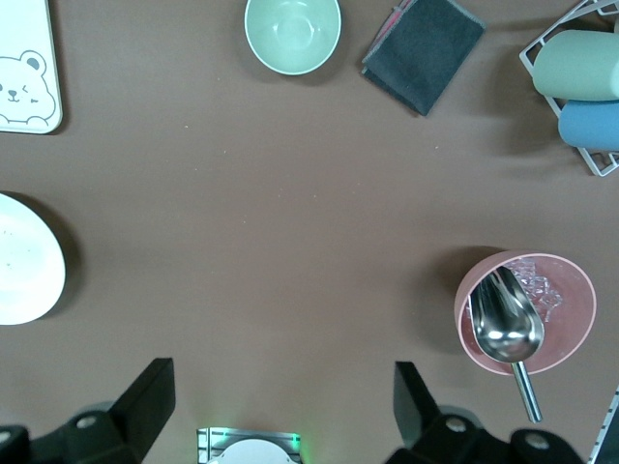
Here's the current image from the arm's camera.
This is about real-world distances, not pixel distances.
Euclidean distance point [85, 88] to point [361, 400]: 687 millimetres
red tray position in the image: not found
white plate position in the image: [24, 259]
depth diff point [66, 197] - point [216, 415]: -120 millimetres
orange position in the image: not found
